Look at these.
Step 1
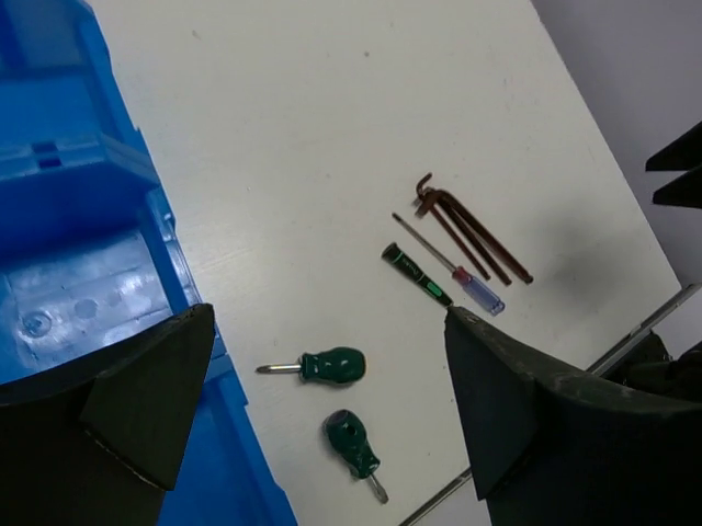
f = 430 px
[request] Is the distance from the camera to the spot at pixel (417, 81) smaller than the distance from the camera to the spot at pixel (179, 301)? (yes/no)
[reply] no
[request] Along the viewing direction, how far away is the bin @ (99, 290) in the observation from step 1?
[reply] Estimated at 34.4 cm.
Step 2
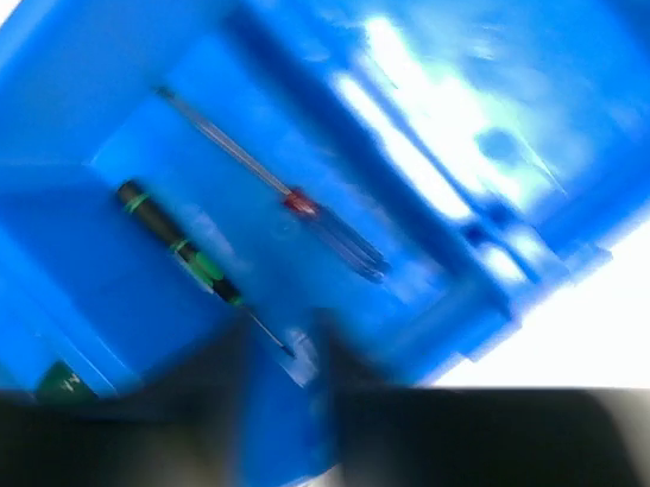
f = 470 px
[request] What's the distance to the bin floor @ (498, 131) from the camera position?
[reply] Somewhere near 27.0 cm.
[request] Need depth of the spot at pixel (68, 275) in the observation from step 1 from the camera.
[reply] Looks like 33.8 cm.
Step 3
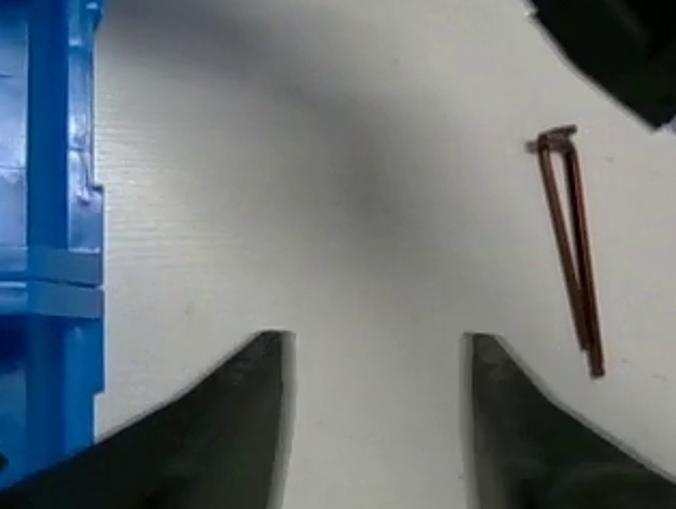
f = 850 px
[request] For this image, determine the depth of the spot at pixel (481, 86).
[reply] About 51.6 cm from the camera.
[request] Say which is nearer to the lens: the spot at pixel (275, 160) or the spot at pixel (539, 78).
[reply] The spot at pixel (275, 160) sits closer.
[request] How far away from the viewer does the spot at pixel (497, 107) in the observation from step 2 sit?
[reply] 26.8 cm from the camera.
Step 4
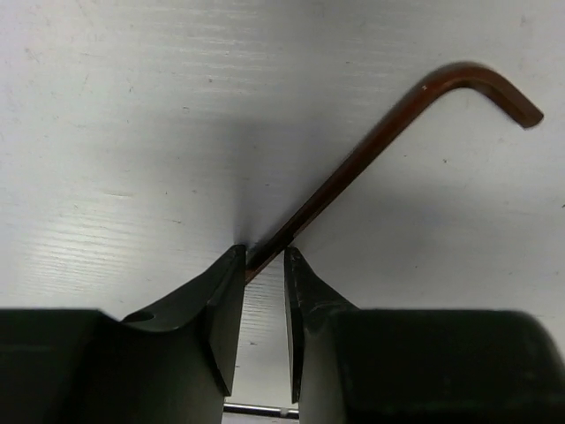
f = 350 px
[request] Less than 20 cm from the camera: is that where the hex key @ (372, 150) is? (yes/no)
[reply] yes
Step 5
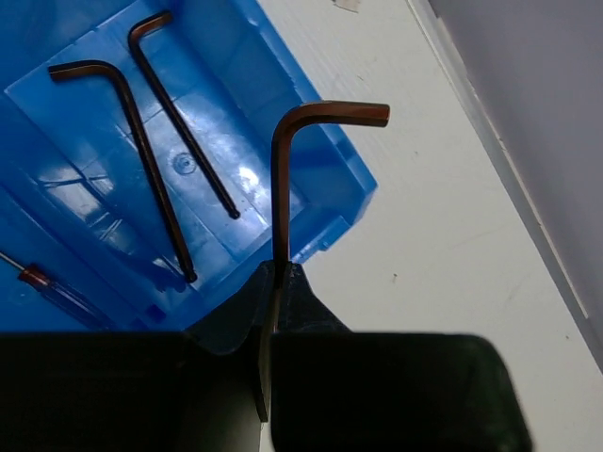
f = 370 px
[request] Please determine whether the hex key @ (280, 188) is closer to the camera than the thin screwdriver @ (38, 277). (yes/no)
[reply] yes
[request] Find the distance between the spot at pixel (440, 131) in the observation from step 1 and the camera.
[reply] It's roughly 55.4 cm from the lens.
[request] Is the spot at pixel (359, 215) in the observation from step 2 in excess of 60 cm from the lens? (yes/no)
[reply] no
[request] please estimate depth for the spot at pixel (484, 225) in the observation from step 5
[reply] Around 41.0 cm.
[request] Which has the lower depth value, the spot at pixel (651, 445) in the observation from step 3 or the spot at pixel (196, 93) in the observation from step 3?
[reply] It looks like the spot at pixel (196, 93) in the observation from step 3 is nearer.
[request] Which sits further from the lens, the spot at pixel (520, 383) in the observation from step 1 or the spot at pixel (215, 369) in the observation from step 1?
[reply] the spot at pixel (215, 369) in the observation from step 1
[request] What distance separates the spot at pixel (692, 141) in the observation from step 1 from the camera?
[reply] 41.6 cm from the camera.
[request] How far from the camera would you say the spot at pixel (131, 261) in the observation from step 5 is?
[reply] 28.5 cm or so.
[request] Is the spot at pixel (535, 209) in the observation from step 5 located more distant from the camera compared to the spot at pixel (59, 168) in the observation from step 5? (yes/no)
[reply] yes
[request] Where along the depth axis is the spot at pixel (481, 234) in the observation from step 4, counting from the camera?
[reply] Its depth is about 13.4 cm.
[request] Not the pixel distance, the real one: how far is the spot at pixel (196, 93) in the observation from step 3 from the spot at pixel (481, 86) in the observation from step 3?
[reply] Best guess: 18.4 cm.
